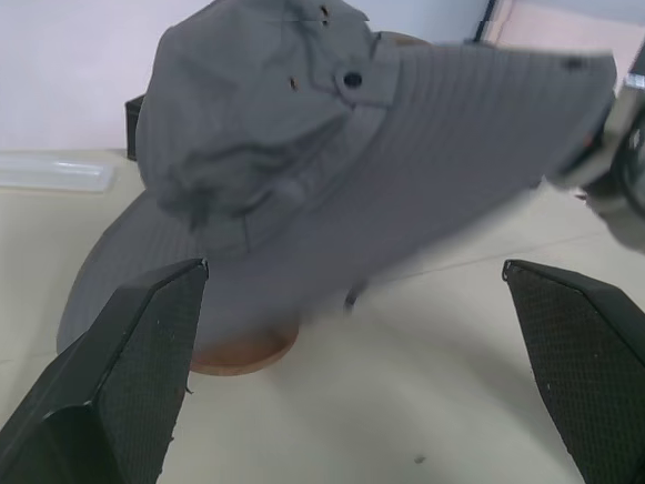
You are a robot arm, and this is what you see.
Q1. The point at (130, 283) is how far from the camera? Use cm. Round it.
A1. Roughly 8 centimeters from the viewpoint.

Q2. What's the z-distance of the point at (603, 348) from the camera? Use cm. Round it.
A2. Roughly 7 centimeters.

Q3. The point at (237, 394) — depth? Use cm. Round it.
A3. 35 centimeters from the camera.

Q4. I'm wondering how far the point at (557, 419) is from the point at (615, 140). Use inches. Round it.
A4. approx 9 inches

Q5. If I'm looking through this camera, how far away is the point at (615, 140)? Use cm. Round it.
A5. 24 centimeters from the camera.

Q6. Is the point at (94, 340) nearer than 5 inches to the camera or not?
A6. yes

